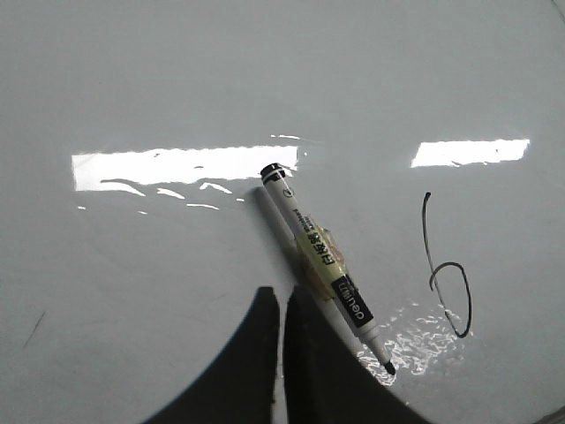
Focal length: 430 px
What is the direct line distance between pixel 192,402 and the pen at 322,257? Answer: approx 18.8 cm
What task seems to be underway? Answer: Picking up a pen
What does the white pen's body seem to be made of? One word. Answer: Plastic
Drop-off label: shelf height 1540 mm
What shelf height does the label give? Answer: 1540 mm
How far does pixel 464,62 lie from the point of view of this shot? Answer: Looks like 42.3 cm.
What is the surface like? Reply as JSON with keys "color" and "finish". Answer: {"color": "gray", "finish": "glossy"}
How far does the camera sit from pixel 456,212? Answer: Somewhere near 32.8 cm.
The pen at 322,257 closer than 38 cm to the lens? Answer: Yes.
